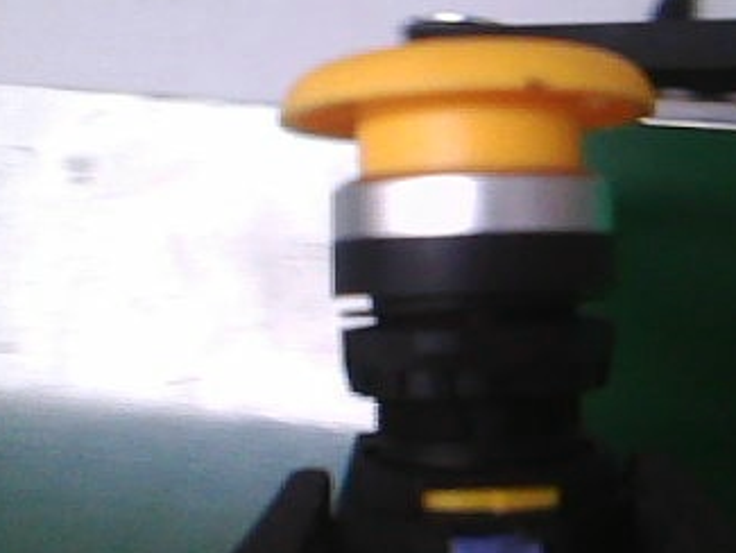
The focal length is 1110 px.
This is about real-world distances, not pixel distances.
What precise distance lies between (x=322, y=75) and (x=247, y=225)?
0.112 meters

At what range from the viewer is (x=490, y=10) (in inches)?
11.06

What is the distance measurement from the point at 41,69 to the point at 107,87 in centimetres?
1.8

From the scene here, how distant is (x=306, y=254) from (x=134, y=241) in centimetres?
3.3

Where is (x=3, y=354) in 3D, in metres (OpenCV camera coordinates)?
(-0.068, 0.015, 0.219)

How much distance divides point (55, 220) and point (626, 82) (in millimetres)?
144

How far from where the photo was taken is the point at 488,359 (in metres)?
0.097

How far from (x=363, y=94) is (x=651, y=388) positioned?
0.385 feet

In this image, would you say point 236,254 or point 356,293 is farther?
point 236,254

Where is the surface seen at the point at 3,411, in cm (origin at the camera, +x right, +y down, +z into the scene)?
(-6.8, 2.5, 21.8)

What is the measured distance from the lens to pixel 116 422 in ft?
0.703

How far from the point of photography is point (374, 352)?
0.333 ft

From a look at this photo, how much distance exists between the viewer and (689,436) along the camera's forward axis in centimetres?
19.7

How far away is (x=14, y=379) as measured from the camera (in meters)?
0.218

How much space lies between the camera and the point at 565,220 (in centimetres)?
10.0

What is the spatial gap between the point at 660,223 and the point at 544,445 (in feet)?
0.358

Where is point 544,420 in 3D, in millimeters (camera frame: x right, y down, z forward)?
(16, 13, 102)

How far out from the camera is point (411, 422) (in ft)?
0.333

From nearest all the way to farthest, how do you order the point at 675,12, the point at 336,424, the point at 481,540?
the point at 481,540 → the point at 336,424 → the point at 675,12

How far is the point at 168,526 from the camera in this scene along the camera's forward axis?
8.30 inches

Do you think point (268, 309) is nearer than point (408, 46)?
No

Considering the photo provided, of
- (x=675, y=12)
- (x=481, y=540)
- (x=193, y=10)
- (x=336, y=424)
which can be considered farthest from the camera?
(x=193, y=10)
